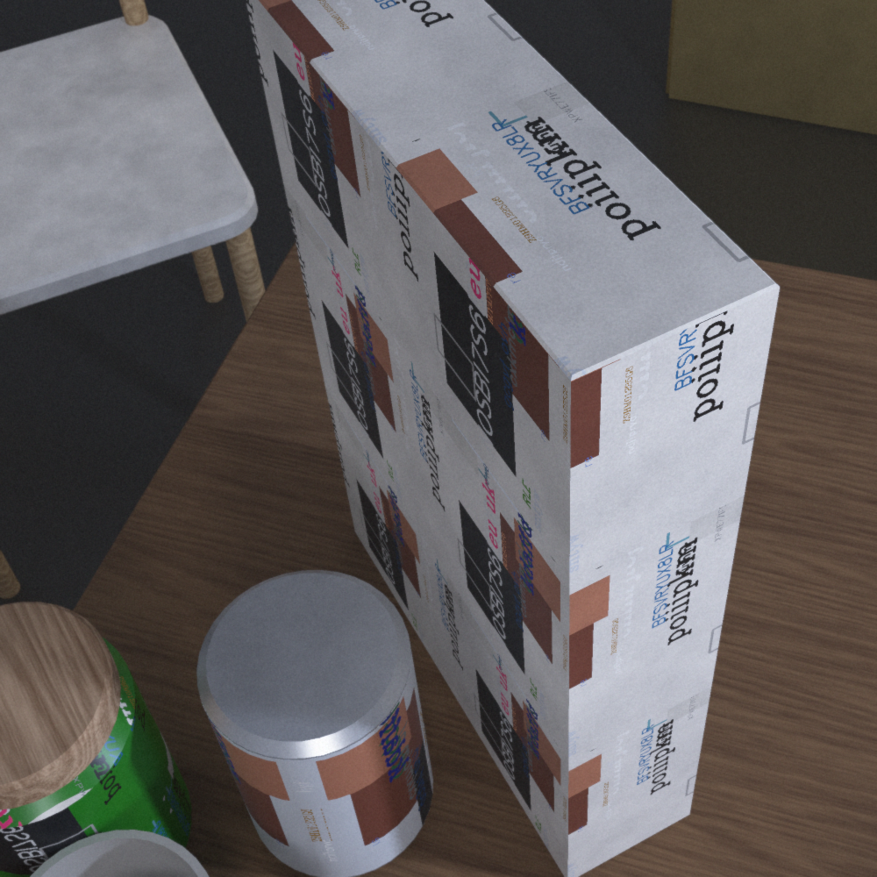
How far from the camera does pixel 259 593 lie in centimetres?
47.4

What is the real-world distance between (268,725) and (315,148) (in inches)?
7.35

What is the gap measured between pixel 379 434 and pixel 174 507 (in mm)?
187

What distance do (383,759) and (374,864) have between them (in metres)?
0.074

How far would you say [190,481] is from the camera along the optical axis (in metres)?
0.651

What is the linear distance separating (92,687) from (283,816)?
85 millimetres

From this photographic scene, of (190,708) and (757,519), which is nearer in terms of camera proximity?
(190,708)

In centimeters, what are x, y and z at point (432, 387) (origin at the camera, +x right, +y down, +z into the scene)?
(-0.2, -1.5, 39.6)

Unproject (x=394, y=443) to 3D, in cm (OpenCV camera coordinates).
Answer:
(-1.6, 0.2, 47.4)

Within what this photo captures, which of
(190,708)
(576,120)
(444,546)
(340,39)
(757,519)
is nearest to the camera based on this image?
(576,120)

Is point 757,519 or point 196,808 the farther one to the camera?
point 757,519

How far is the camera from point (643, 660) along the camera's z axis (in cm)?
40.7

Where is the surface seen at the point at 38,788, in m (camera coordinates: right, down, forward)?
(-0.129, 0.113, 0.431)

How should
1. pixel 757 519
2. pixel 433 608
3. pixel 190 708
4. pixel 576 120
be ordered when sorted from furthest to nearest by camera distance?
pixel 757 519
pixel 190 708
pixel 433 608
pixel 576 120

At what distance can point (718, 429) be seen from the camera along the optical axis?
13.20 inches

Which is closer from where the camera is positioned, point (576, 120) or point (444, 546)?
point (576, 120)

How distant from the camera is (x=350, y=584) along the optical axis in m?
0.474

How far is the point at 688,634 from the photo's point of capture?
0.410 meters

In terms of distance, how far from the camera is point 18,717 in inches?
17.34

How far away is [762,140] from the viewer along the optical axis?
2087 mm

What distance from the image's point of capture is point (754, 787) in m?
0.531

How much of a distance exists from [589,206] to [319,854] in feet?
0.930

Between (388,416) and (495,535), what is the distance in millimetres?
81
